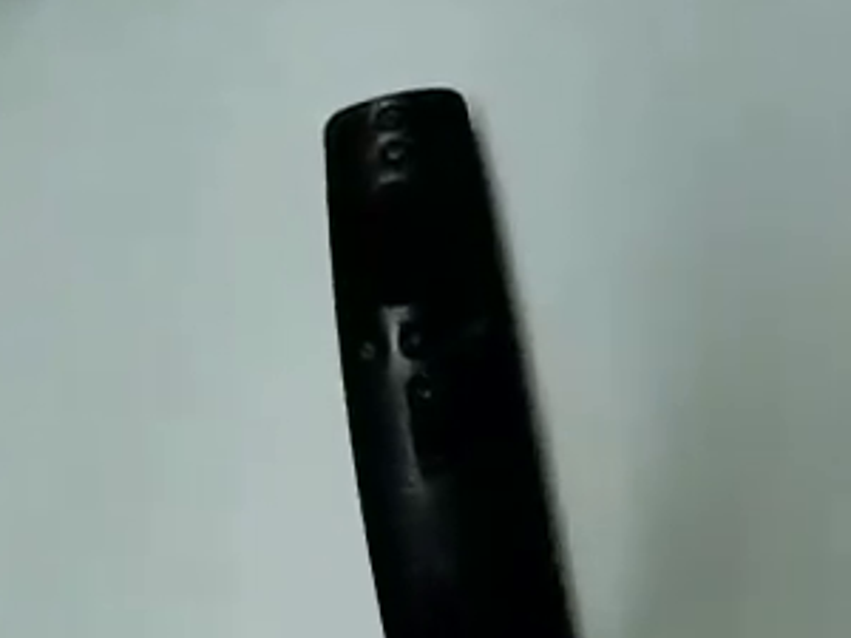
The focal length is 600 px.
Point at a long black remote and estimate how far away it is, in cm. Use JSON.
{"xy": [477, 625], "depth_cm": 10.7}
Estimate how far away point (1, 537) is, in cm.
14.1
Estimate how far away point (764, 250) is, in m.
0.136
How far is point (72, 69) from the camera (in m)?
0.176
